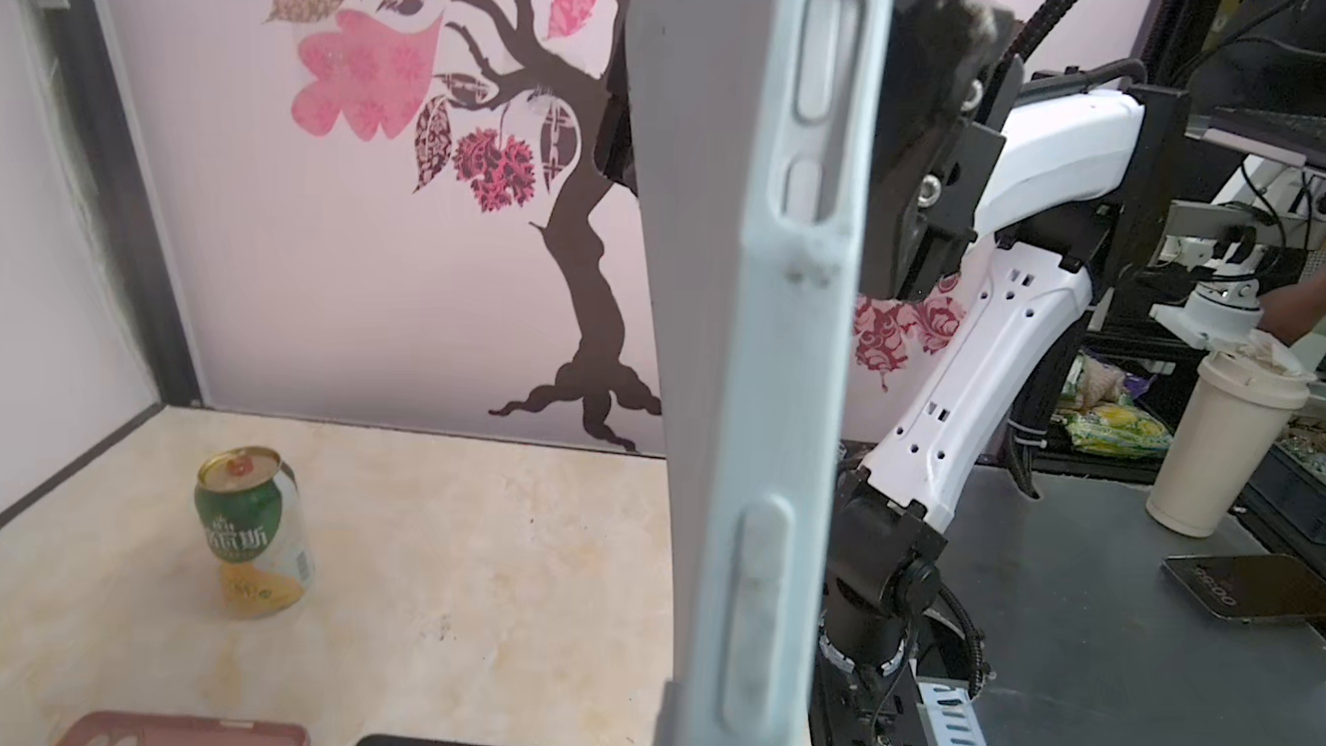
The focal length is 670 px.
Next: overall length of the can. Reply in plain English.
12.5 cm or so.
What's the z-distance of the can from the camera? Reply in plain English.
I'd estimate 49.8 cm.
